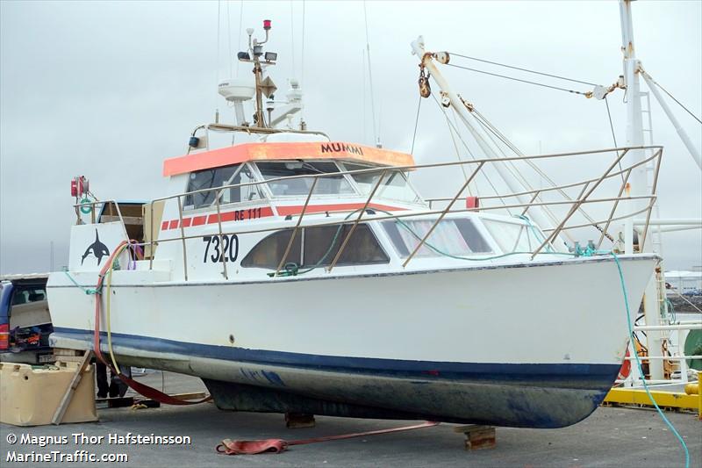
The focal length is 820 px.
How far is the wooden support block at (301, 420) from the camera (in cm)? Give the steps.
Edge pixels: (285, 421), (315, 419)
Physical size ~ 34.6 cm
Size in the image = sqrt((315 - 285)**2 + (421 - 419)**2) = 30 px
Distance = focal length * physical size / size in the image = 820 * 34.6 / 30 = 945.7 cm
